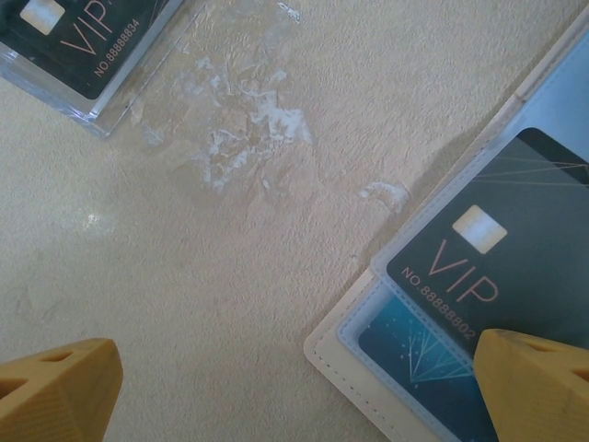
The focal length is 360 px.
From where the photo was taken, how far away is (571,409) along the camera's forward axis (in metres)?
0.06

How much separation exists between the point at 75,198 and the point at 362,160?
0.11 m

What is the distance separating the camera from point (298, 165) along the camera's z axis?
0.12 m

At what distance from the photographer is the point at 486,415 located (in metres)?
0.10

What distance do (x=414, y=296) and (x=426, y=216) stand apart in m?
0.02

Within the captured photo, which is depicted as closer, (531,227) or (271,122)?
(531,227)

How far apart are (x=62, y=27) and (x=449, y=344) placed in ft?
0.52

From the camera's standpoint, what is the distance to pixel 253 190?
0.13 meters

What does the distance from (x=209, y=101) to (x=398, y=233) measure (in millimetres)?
84

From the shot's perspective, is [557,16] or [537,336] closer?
[537,336]

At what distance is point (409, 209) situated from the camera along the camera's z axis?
11.3cm

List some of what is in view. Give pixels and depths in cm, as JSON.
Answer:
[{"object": "tan card holder", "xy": [322, 354], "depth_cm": 11.0}]

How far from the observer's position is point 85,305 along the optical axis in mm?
134

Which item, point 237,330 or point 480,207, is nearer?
point 480,207

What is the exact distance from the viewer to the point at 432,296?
9.9 centimetres

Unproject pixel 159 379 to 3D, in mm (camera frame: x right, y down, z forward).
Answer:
(-46, 56, 124)

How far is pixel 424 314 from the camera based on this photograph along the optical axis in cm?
10.0

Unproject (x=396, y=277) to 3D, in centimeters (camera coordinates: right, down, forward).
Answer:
(3.1, 1.7, 10.4)
